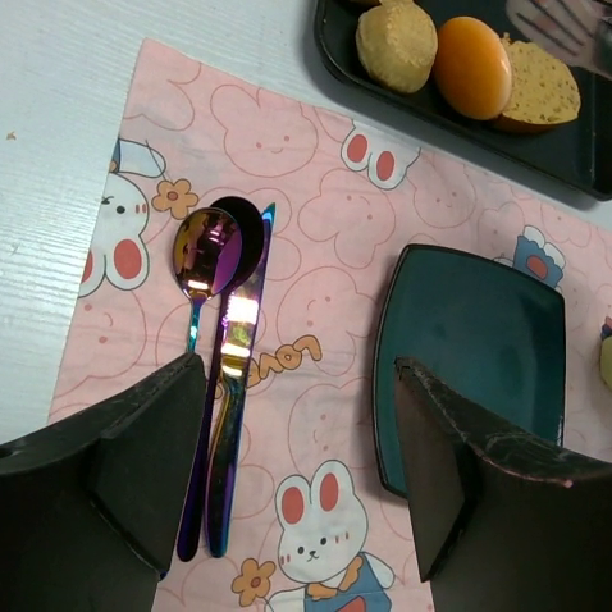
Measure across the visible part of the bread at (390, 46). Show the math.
Real size ≈ 6.1 cm
Edges: (356, 46), (437, 46)
Size in the image = 437 - 356 = 81 px
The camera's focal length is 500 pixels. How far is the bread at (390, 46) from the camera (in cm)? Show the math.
Distance from the camera = focal length * real size / size in the image = 500 * 6.1 / 81 = 37.7 cm
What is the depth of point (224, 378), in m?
0.302
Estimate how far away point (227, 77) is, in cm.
33.0
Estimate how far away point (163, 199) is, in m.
0.301
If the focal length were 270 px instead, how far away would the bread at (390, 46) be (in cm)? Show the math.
Distance from the camera = focal length * real size / size in the image = 270 * 6.1 / 81 = 20.3 cm
